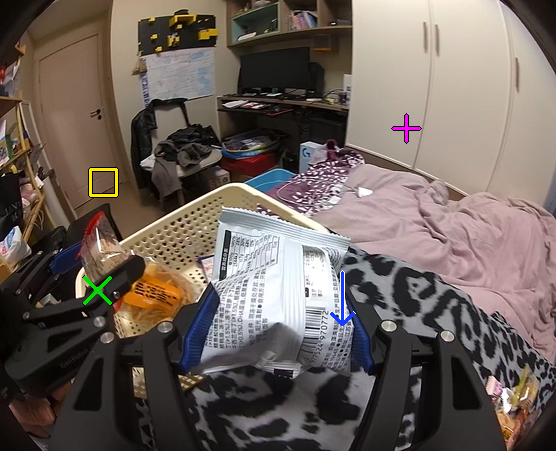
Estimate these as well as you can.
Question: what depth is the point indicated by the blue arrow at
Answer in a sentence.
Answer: It's 0.09 metres away.

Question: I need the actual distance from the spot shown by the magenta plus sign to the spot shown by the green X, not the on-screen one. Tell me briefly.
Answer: Approximately 1.26 metres.

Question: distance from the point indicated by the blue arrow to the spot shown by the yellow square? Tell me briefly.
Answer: 3.00 metres or so.

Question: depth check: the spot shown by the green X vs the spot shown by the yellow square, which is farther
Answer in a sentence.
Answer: The spot shown by the yellow square is deeper.

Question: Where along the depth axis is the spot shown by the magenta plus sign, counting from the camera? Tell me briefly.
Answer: Approximately 0.89 metres.

